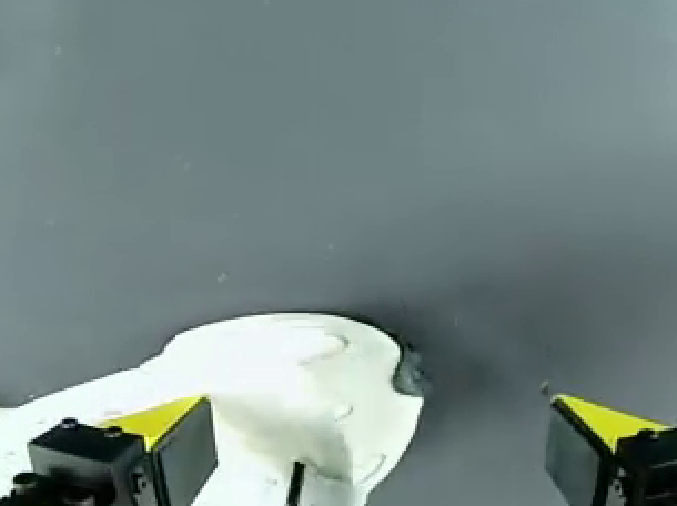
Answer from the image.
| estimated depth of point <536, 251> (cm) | 24.4 |
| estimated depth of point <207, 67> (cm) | 23.7 |
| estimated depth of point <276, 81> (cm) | 23.9 |
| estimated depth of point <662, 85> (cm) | 26.1 |
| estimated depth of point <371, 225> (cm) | 23.8 |
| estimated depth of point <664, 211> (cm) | 25.4 |
